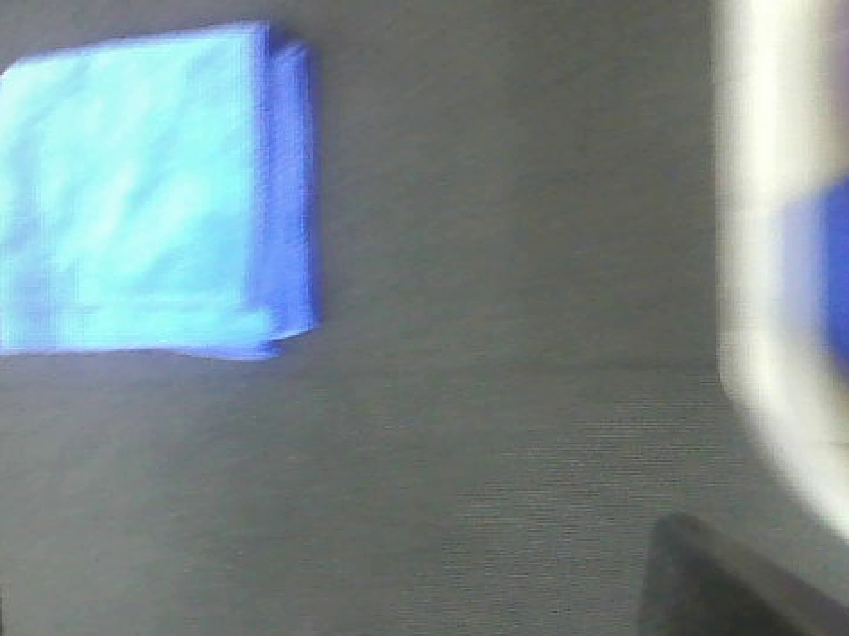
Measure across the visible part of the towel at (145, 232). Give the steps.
True size ≈ 15.4 cm
Endpoints: (145, 38), (145, 348)
Apparent size = 348 − 38 = 310 px
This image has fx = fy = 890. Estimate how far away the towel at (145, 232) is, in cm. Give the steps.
Depth = focal length × true size / apparent size = 890 × 15.4 / 310 = 44.2 cm
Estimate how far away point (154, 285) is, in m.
0.446
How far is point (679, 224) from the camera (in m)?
0.373
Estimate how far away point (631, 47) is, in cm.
38.2
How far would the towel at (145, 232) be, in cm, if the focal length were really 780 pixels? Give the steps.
Depth = focal length × true size / apparent size = 780 × 15.4 / 310 = 38.7 cm
